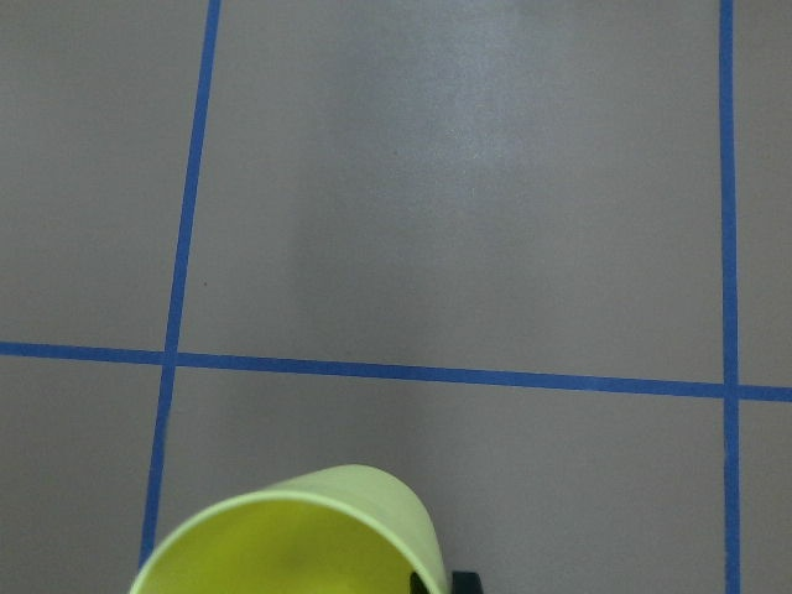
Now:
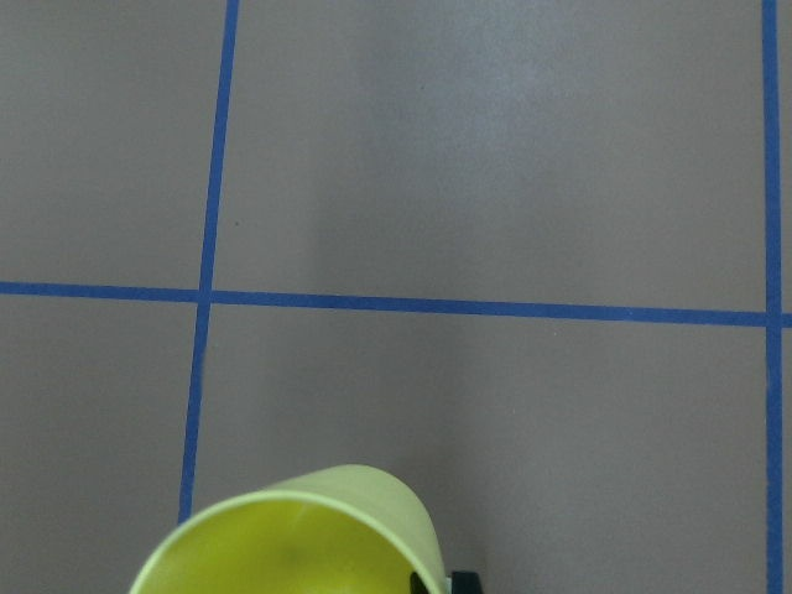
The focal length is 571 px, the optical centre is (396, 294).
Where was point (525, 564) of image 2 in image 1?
out of view
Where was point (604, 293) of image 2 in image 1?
[570, 362]
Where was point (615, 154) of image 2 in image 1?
[581, 225]
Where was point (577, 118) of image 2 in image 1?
[545, 188]
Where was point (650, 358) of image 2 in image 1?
[613, 427]
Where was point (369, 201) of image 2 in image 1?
[339, 264]
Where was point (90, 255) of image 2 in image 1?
[51, 313]
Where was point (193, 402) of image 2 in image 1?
[156, 467]
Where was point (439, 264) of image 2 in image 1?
[409, 330]
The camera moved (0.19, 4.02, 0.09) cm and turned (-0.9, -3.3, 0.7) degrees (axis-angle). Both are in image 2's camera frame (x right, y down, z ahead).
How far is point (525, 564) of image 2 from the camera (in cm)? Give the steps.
In image 1: out of view, so can't triangulate
Estimated depth ≈ 38.3 cm
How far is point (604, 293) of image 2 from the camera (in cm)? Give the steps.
In image 1: (570, 362)
Lens distortion: small
Corrected for the turn = (570, 362) rotated by (0.9, 3.3, -0.7) degrees = (607, 352)
Disparity in y = 352 - 293 = 59 px
Pixels from centre = 352 - 294 = 58 px
Depth = (focal length * move down - pixels from centre * move ahead) / disparity = (571 * 4.02 - 58 * 0.09) / 59 = (2295.42 - 5.22) / 59 = 2290.2 / 59 = 38.8 cm
